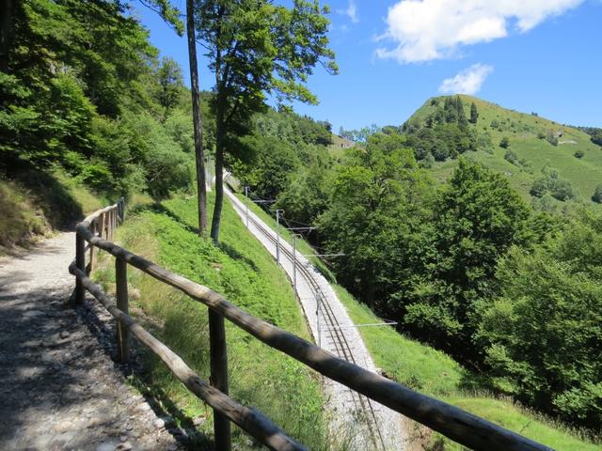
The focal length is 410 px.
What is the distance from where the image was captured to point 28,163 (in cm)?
1380

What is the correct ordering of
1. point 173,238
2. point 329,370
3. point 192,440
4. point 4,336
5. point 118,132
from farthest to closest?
1. point 118,132
2. point 173,238
3. point 4,336
4. point 192,440
5. point 329,370

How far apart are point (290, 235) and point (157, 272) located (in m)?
48.3

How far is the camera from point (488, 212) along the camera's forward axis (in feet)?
90.0

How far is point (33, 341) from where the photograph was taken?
16.4 feet

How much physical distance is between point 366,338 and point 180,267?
47.8 ft

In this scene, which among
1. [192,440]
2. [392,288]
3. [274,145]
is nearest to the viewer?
[192,440]

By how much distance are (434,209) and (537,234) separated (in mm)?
7307

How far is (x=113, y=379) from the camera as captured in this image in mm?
4277

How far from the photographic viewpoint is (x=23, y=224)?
11.2 m

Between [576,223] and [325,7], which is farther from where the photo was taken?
[576,223]

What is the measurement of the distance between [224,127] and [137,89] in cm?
1412

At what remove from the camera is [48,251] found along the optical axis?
10.6 metres

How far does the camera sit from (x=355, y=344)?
2228cm

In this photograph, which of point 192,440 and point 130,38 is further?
point 130,38

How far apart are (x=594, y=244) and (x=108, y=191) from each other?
2417cm

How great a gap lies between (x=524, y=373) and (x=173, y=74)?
46.9 metres

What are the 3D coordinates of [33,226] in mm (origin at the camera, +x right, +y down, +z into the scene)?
(-7777, 41, 11789)

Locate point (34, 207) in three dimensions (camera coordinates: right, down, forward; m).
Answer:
(-8.40, -0.58, 12.78)

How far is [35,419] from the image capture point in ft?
11.5

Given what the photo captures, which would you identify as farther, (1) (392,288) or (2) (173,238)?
(1) (392,288)

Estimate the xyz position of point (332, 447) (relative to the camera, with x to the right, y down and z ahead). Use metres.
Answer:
(0.28, 1.98, 3.60)

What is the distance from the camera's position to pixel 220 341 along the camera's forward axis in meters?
2.91
